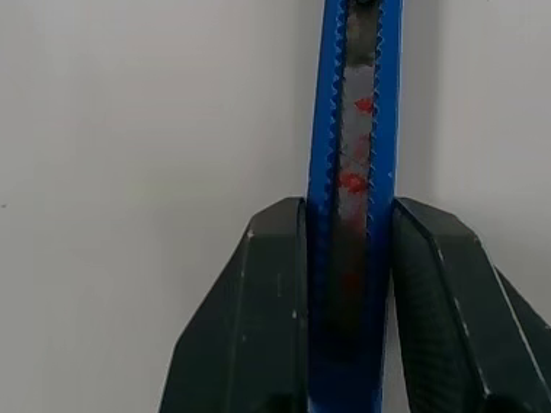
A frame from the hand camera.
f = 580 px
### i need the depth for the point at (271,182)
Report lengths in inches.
The depth is 4.4 in.

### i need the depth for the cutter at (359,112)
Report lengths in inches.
Close to 3.8 in.

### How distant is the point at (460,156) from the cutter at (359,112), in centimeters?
Around 2.2 cm.

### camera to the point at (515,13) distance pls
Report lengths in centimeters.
Roughly 10.4 cm.

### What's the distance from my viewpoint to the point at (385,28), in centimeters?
Roughly 9.7 cm from the viewpoint.

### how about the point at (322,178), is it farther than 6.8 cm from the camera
yes

